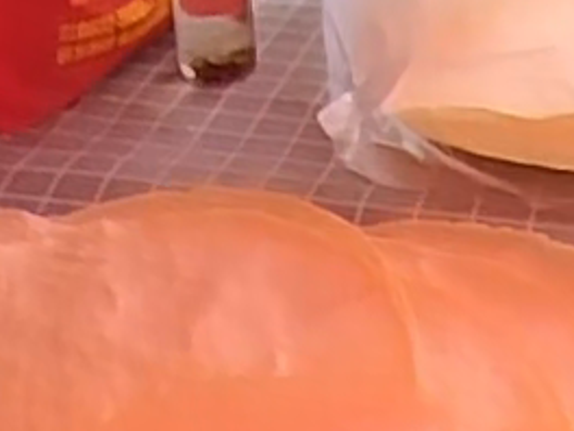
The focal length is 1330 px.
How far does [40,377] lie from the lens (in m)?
0.770

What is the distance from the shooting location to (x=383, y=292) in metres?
0.805

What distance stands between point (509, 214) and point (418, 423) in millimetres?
230

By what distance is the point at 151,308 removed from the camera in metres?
0.829

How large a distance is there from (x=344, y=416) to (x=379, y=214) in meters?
0.237

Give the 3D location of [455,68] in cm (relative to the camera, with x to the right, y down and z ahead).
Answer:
(11.6, -10.1, 90.9)

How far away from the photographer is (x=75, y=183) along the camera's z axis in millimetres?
1001

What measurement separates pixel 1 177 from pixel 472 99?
368 mm

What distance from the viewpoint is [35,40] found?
1108 millimetres

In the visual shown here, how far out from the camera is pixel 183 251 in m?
0.875

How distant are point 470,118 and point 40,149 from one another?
34.7cm

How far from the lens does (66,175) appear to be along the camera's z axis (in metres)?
1.011

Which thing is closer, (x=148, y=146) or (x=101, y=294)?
(x=101, y=294)

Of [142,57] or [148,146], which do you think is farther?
[142,57]

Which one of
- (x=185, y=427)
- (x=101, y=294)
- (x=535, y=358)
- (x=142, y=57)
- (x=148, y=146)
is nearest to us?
(x=185, y=427)

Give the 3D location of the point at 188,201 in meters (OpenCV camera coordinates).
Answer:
(-0.070, -0.010, 0.933)

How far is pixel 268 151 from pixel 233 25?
0.173 metres

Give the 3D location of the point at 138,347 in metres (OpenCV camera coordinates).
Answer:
(-0.089, 0.078, 0.794)

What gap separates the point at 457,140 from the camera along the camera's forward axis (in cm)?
94.9

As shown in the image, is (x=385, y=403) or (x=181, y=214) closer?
(x=385, y=403)

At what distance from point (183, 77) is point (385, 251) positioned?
13.91 inches

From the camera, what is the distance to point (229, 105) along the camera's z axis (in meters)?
1.100

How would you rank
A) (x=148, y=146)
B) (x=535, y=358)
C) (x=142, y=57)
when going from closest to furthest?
(x=535, y=358), (x=148, y=146), (x=142, y=57)
